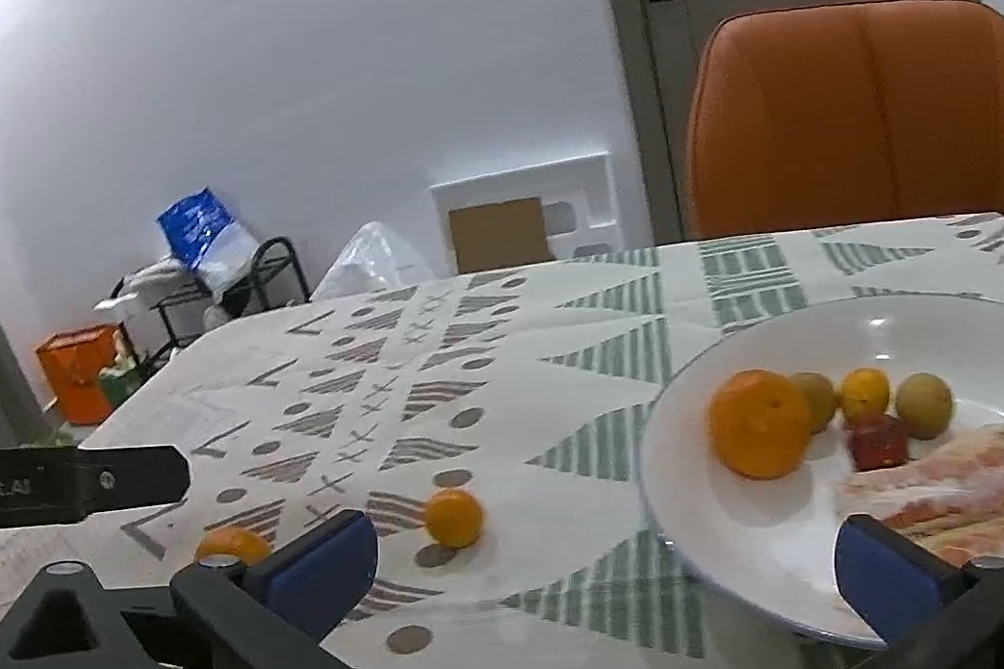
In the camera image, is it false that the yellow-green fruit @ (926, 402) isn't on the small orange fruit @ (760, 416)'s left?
no
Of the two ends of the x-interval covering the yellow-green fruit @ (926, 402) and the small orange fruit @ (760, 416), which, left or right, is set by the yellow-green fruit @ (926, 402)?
right
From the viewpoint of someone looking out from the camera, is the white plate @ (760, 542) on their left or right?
right
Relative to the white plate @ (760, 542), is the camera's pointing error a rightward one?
no
